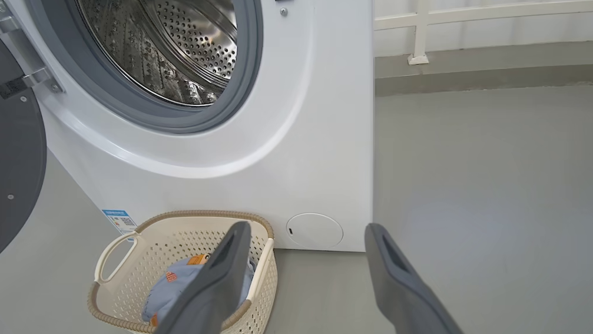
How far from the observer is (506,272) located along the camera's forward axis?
468 millimetres

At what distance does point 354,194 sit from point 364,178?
34mm

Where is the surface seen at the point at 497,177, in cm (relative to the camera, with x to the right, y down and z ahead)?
(45.1, 2.3, 64.8)

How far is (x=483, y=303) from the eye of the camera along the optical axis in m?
0.435

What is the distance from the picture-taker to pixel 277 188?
1.534 ft

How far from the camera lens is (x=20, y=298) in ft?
1.998

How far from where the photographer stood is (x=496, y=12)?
94.5 centimetres

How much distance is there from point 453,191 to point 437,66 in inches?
23.56

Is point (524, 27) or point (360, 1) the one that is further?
point (524, 27)

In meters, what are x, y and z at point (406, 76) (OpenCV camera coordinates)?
(0.374, -0.310, 1.016)

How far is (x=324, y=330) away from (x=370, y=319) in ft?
0.242

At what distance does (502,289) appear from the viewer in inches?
17.61

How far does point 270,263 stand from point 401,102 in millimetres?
796

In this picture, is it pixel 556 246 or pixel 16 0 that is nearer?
pixel 16 0

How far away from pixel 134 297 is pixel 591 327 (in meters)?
0.704

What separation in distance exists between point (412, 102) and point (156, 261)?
89.5 centimetres

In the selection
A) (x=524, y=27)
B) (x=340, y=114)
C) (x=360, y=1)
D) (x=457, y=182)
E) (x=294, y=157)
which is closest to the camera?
(x=360, y=1)

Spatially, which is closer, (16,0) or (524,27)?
(16,0)

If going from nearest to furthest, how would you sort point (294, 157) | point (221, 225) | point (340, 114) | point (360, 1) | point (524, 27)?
point (360, 1), point (340, 114), point (294, 157), point (221, 225), point (524, 27)

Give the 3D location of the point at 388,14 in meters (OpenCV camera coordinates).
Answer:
(0.320, -0.529, 1.036)

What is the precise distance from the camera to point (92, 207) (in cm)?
83.5

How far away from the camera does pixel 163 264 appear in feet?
1.821

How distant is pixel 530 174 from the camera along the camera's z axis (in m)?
0.634
